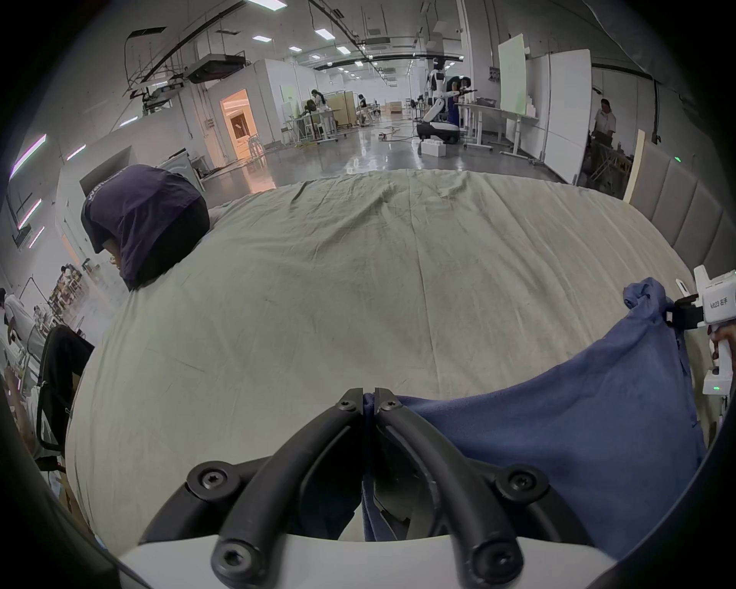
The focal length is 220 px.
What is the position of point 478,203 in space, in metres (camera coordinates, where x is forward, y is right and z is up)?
(0.403, 0.236, 0.197)

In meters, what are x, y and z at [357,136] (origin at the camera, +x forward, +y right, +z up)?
(3.958, -0.225, 3.482)

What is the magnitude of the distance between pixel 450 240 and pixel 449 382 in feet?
0.746

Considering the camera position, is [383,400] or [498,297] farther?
[498,297]

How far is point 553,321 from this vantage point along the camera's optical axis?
0.671 ft

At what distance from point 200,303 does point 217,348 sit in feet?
0.416

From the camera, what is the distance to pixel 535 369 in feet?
0.571

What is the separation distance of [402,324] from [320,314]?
0.099m

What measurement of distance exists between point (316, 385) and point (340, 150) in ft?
13.101

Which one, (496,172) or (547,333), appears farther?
(496,172)

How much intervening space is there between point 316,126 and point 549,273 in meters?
6.050

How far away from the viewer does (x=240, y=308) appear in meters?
0.287

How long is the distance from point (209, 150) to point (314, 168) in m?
4.727

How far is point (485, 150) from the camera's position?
8.406ft

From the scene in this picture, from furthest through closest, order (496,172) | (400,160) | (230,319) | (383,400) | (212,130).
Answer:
(212,130) > (400,160) > (496,172) > (230,319) > (383,400)

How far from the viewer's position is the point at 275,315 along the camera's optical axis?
270 mm

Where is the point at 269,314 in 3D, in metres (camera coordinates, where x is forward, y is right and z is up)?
(0.271, -0.132, -0.025)

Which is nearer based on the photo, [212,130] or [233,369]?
[233,369]

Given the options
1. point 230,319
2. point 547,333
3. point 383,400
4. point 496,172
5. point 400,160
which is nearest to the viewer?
point 383,400

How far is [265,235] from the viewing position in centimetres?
42.6

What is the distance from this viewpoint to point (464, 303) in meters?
0.243

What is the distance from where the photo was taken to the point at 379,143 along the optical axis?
3235mm

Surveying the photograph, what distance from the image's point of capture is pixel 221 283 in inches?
13.37
